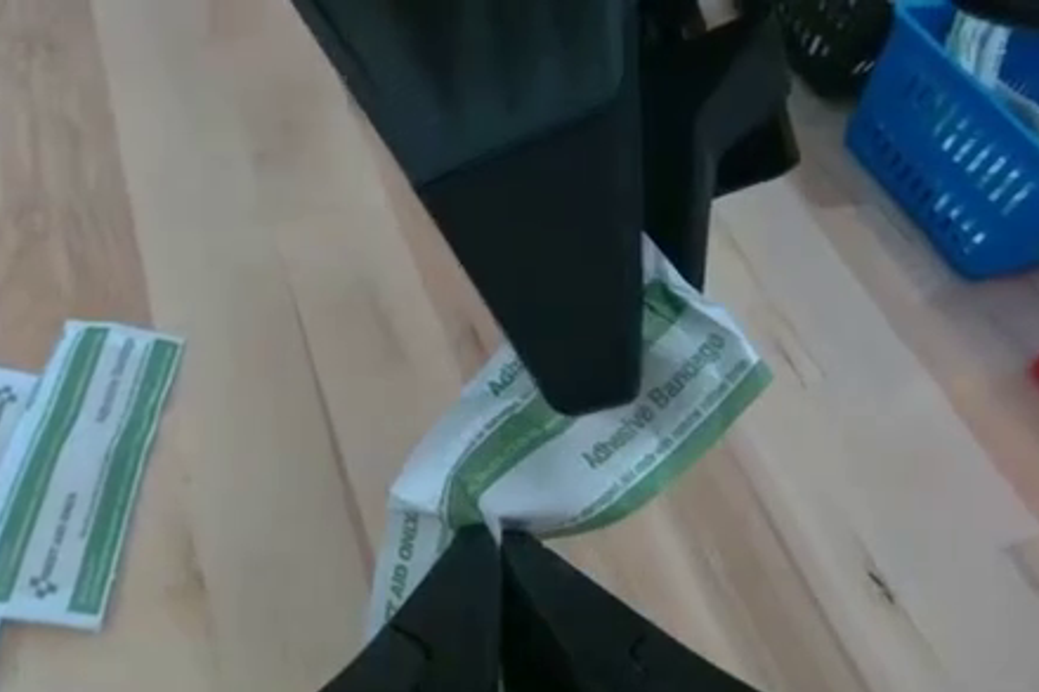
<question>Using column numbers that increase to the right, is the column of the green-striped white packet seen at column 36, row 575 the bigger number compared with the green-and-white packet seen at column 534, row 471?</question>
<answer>no</answer>
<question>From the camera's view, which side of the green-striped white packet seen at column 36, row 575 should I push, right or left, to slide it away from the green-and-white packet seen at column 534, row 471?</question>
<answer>right</answer>
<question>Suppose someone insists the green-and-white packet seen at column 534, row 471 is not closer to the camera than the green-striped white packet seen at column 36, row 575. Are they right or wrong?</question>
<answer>wrong</answer>
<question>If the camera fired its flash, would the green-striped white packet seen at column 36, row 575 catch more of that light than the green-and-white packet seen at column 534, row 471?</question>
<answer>no</answer>
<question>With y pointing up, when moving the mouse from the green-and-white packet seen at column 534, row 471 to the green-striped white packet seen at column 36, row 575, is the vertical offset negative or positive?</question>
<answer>negative</answer>
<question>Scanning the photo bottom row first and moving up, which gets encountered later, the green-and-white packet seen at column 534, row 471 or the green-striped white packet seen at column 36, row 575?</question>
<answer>the green-and-white packet</answer>
